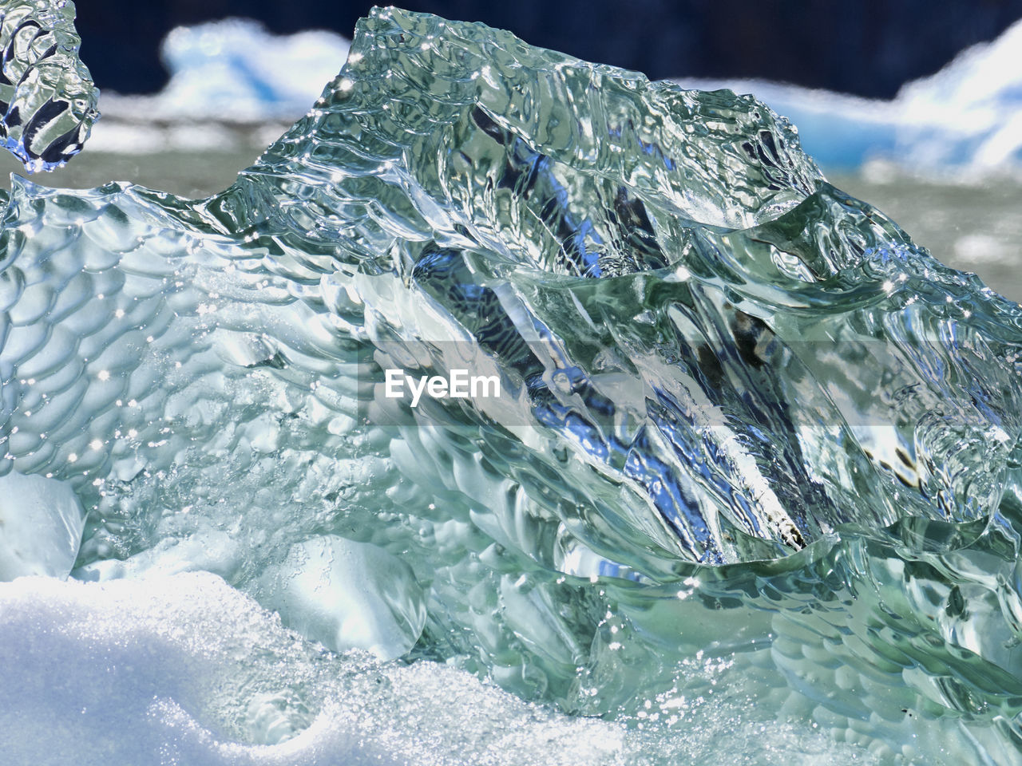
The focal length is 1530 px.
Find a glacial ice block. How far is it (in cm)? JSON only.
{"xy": [347, 597], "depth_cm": 206.9}
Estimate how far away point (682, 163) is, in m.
2.649
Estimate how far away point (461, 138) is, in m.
2.498
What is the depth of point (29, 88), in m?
2.413
